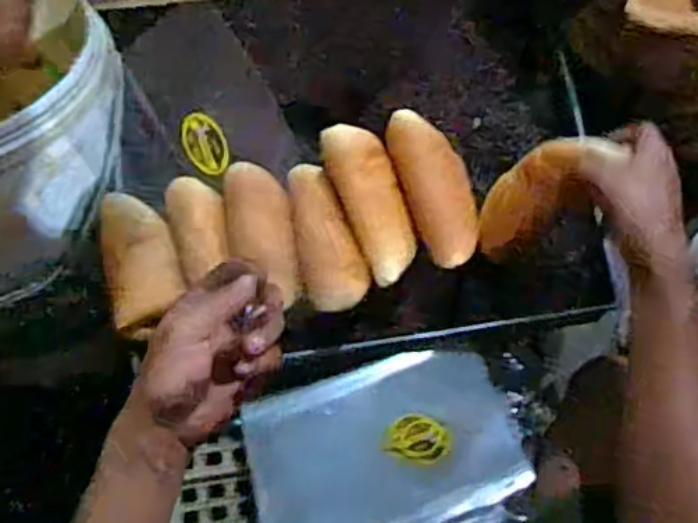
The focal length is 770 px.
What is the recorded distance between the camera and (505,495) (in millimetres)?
669

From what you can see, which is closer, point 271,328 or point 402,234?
point 271,328

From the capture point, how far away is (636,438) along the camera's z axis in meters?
0.527

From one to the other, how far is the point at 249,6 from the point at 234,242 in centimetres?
28.3

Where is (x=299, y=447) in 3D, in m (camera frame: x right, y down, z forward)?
(-0.044, 0.164, 0.680)

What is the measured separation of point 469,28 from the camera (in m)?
0.821

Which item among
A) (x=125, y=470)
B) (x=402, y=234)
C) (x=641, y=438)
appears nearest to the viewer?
(x=125, y=470)

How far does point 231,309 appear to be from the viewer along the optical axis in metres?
0.504

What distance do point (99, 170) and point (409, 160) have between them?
0.300 metres

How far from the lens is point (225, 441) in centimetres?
73.9

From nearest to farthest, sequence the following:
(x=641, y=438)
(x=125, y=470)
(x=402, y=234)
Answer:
(x=125, y=470) < (x=641, y=438) < (x=402, y=234)

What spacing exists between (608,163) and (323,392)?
12.34 inches

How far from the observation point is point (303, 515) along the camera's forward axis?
666mm

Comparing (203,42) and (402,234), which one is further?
(203,42)

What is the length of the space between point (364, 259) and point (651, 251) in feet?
0.827

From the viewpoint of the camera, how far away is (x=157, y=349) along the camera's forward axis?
488 mm

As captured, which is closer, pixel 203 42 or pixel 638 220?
pixel 638 220

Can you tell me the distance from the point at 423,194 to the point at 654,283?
0.754 feet

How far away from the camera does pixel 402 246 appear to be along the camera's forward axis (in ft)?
2.275

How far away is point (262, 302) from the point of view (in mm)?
509

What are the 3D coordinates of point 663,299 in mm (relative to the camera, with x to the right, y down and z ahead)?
(218, 26, 529)

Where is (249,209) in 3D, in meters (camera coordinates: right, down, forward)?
(-0.091, -0.047, 0.713)

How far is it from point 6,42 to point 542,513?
25.80 inches
